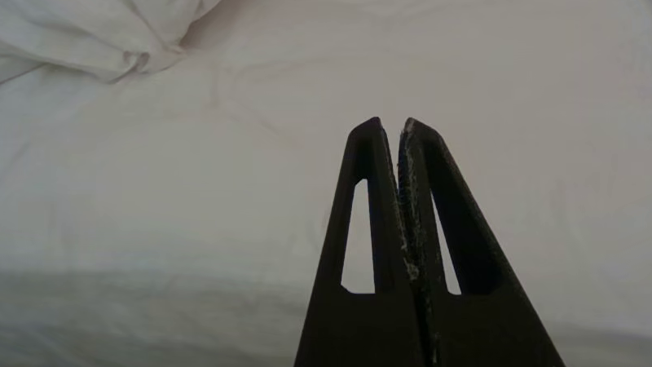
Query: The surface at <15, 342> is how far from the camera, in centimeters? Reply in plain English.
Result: From the viewpoint of this photo, the surface at <15, 342> is 49.5 centimeters away.
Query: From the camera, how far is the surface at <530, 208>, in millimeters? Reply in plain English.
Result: Along the camera's viewing axis, the surface at <530, 208> is 422 millimeters out.
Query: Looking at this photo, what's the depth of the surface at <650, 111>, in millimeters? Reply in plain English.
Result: The surface at <650, 111> is at a depth of 481 millimeters.
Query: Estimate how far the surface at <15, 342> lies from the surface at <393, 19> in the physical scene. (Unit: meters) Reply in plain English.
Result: The straight-line distance between the surface at <393, 19> and the surface at <15, 342> is 0.520 meters.
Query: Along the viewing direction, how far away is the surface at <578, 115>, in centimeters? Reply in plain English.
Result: From the lens, the surface at <578, 115> is about 49.1 centimeters away.
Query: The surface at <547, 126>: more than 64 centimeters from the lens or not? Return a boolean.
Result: False
